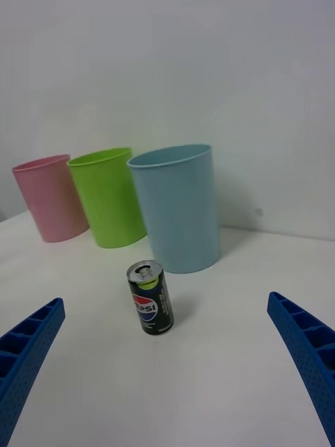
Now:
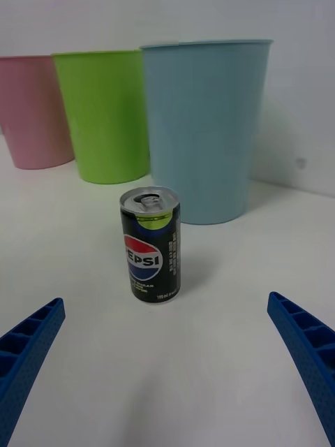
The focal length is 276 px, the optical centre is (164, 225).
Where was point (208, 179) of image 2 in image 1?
[186, 242]
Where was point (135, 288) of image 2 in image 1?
[143, 326]
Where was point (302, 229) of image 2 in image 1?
[260, 266]
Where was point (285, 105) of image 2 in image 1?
[238, 174]
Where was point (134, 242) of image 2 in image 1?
[138, 298]
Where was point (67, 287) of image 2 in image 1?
[99, 332]
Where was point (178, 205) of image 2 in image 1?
[161, 272]
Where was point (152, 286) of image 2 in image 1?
[154, 323]
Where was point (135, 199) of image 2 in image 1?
[135, 271]
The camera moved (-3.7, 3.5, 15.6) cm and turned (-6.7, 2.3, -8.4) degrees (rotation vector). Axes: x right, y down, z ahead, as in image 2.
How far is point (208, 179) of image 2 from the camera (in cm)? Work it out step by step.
Same point in image 1: (186, 242)
Lens distortion: small
Corrected for the turn = (186, 242) rotated by (6.7, -2.3, 8.4) degrees = (175, 212)
Shift in x = 175 - 208 = -33 px
Pixels from centre = 175 - 164 = 11 px
Depth = (focal length * move right - pixels from centre * move ahead) / shift = (276 * (-3.7) - 11 * 15.6) / (-33) = (-1021.2 - 171.6) / (-33) = -1192.8 / (-33) = 36.1 cm
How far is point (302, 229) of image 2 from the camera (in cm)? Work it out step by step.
Same point in image 1: (260, 266)
Lens distortion: small
Corrected for the turn = (260, 266) rotated by (6.7, -2.3, 8.4) degrees = (242, 246)
Shift in x = 242 - 302 = -60 px
Pixels from centre = 242 - 164 = 78 px
Depth = (focal length * move right - pixels from centre * move ahead) / shift = (276 * (-3.7) - 78 * 15.6) / (-60) = (-1021.2 - 1216.8) / (-60) = -2238 / (-60) = 37.3 cm
